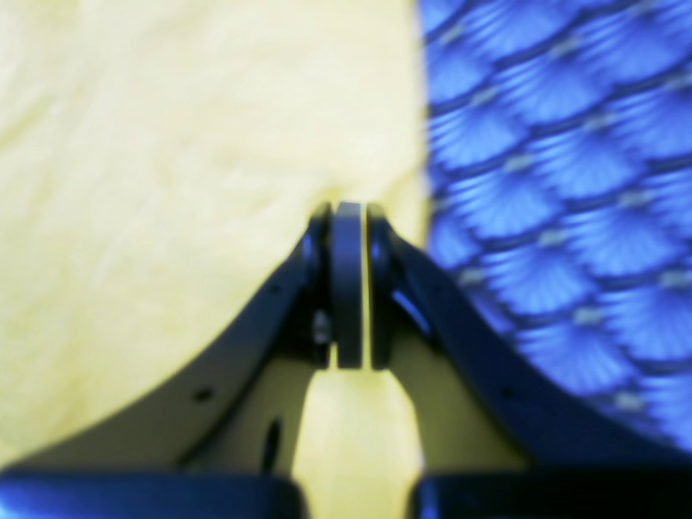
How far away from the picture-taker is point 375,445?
0.437 feet

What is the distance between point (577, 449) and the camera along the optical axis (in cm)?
4.9

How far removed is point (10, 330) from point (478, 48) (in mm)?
220

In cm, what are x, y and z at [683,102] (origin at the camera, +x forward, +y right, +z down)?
(12.4, 11.1, -5.2)

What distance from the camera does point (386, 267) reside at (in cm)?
9.2

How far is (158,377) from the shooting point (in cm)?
15.4

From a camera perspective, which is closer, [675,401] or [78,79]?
[675,401]

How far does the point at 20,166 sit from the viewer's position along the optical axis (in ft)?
0.596

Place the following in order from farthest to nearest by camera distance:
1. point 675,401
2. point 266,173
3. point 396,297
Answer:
point 266,173 → point 675,401 → point 396,297

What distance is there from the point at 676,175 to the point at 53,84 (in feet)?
0.830

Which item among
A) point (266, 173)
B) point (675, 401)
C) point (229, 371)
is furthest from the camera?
point (266, 173)

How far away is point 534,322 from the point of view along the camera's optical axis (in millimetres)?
127

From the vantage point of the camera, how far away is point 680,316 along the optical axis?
0.118 metres

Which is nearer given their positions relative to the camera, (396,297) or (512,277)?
(396,297)

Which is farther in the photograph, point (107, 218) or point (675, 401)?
point (107, 218)

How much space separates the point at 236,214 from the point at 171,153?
0.040 metres

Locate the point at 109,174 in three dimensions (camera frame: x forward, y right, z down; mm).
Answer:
(171, -100, -36)

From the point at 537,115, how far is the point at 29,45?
228mm

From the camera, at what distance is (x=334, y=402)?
138 mm

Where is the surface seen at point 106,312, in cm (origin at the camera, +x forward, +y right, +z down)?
(16.3, -9.6, 2.1)

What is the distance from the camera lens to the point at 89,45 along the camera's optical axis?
182mm

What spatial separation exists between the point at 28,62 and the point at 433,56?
0.614ft

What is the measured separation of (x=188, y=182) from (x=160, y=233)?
2.4cm
